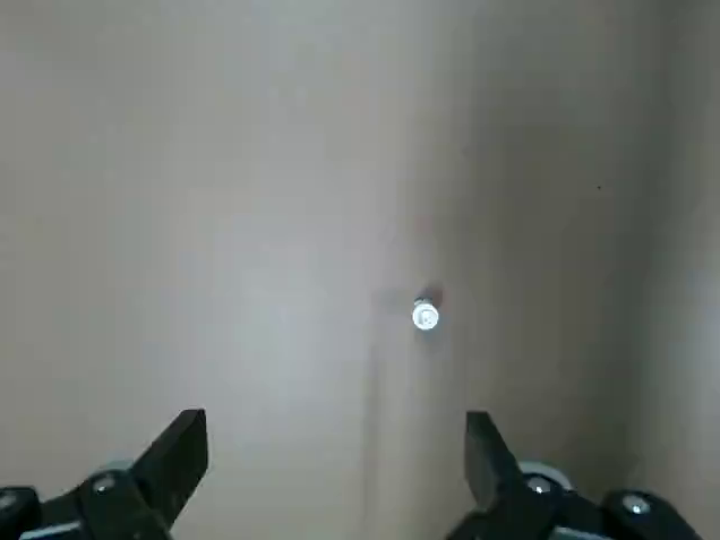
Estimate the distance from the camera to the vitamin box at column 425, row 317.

56.4 centimetres

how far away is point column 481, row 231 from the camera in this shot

60.1 centimetres

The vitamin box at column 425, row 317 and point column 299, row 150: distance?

27.9 centimetres

